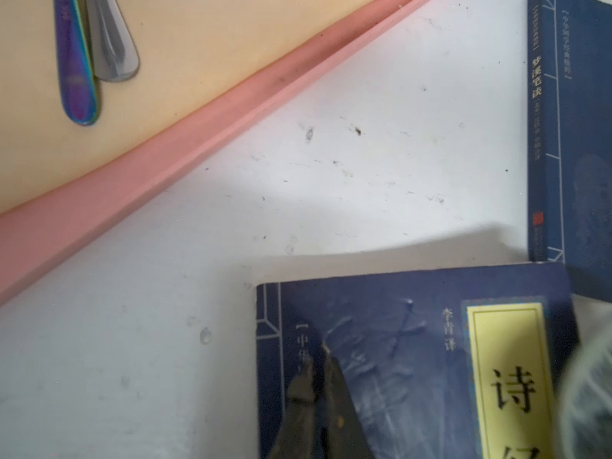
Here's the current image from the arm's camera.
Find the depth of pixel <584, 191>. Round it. 13 centimeters
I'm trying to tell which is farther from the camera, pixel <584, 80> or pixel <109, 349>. Pixel <584, 80>
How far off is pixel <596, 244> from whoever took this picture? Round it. 12 centimeters
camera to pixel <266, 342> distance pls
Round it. 9 centimeters
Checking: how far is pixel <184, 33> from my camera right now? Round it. 11 centimeters
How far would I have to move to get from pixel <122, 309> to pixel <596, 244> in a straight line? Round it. 22 centimeters
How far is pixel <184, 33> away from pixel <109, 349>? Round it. 12 centimeters
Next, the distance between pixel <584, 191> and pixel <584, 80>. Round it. 7 centimeters
